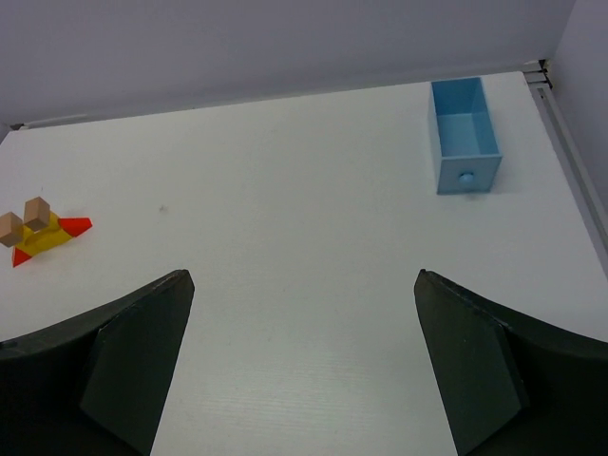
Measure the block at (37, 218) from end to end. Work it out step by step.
True span ~ 5.4 cm
Endpoints: (37, 198), (37, 231)
Span in the image = 231 - 198 = 33 px
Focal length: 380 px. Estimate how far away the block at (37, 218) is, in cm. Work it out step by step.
Distance from the camera = focal length * true span / span in the image = 380 * 5.4 / 33 = 62.2 cm
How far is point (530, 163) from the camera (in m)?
0.537
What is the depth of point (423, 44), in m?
0.672
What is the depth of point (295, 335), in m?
0.465
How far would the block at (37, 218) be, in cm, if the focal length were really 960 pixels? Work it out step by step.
Distance from the camera = focal length * true span / span in the image = 960 * 5.4 / 33 = 157.1 cm
